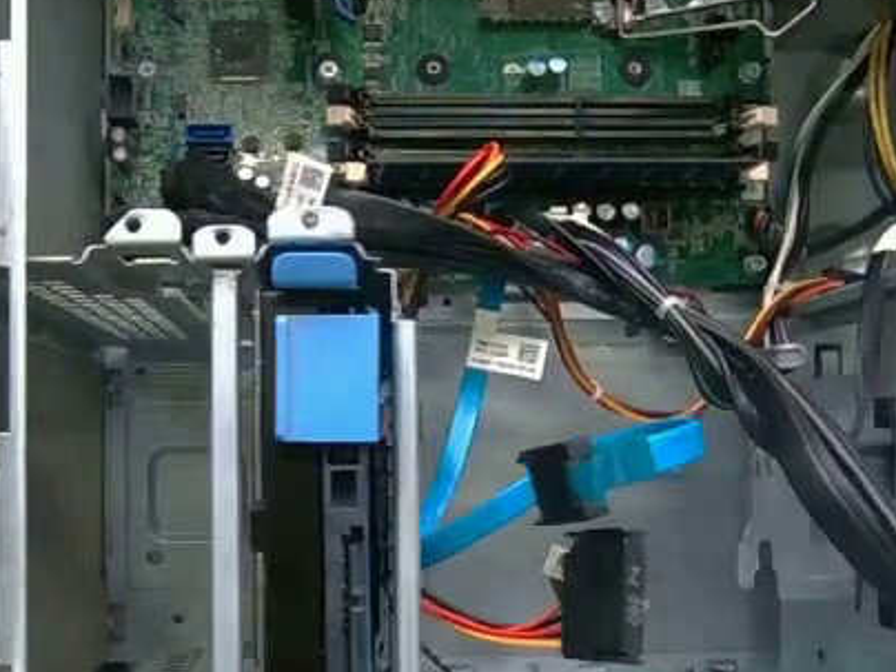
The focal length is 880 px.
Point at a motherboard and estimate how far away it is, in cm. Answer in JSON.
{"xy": [400, 34], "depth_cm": 32.5}
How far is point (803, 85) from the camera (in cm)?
33.6
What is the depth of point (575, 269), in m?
0.271
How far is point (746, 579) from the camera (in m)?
0.279
